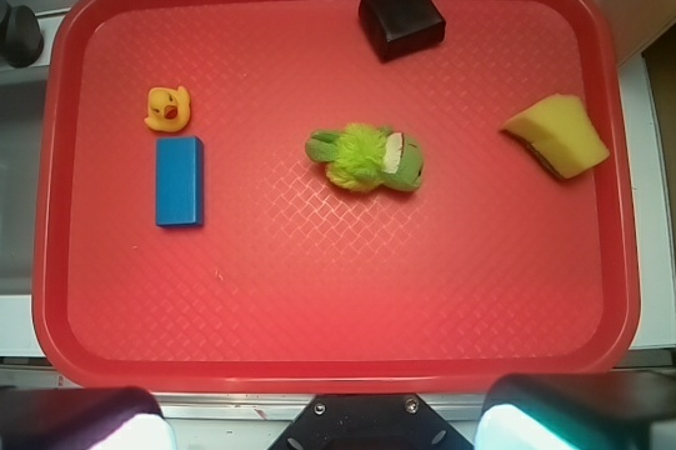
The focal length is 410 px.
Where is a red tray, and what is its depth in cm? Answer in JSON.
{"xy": [331, 321], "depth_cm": 28.4}
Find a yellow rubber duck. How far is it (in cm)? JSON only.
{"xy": [166, 108], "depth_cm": 28.1}
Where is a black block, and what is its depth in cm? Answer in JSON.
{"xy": [402, 19], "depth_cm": 27.6}
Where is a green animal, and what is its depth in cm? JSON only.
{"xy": [367, 160], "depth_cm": 25.6}
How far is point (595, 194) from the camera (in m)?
0.282
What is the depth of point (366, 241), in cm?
28.7
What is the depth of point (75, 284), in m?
0.296
